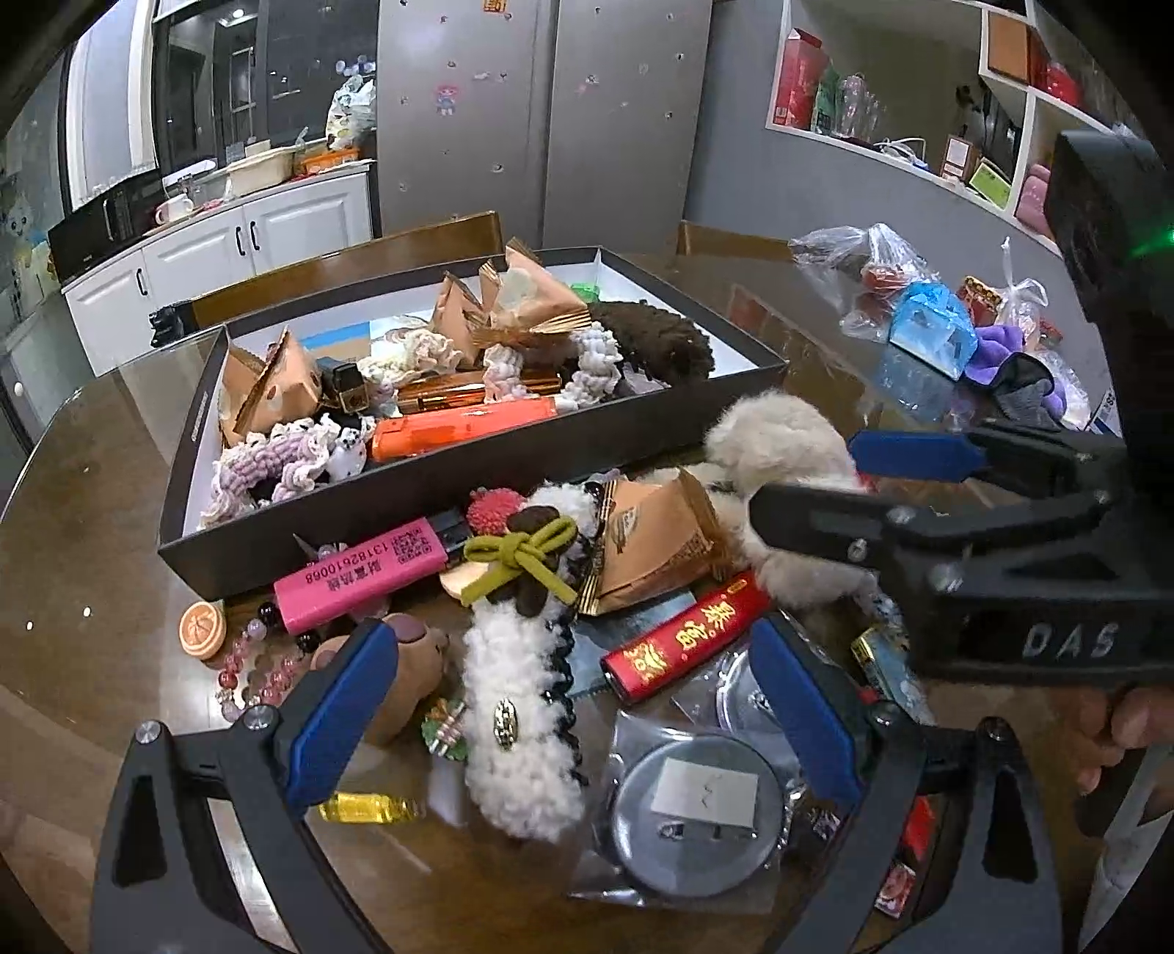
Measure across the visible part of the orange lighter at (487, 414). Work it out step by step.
Actual size ≈ 8.0 cm
Edge pixels: (371, 444), (553, 398)
Apparent size = √((553 − 371)² + (444 − 398)²) = 188 px
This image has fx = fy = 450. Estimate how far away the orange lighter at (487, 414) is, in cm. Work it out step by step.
Distance from the camera = focal length × actual size ÷ apparent size = 450 × 8.0 ÷ 188 = 19.1 cm
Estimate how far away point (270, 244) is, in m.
1.086
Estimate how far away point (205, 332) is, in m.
0.321
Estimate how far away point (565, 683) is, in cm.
12.4
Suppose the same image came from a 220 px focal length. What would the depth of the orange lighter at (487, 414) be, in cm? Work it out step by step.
Distance from the camera = focal length × actual size ÷ apparent size = 220 × 8.0 ÷ 188 = 9.4 cm
